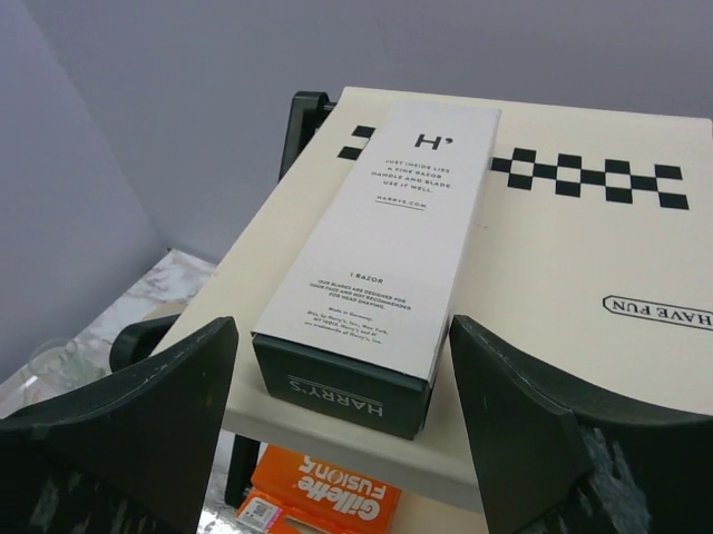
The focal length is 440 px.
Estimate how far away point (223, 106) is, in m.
0.54
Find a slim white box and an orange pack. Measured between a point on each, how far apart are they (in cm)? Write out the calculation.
Slim white box: at (350, 330), depth ≈ 13.3 cm
Orange pack: at (328, 497), depth ≈ 29.7 cm
Difference in the image plane ≈ 13.9 cm
Depth difference = 29.7 - 13.3 = 16.4 cm
Straight-line distance = √(difference in the image plane² + depth difference²) = √(13.9² + 16.4²) = 21.5 cm
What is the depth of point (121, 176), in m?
0.75
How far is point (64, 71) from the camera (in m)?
0.62
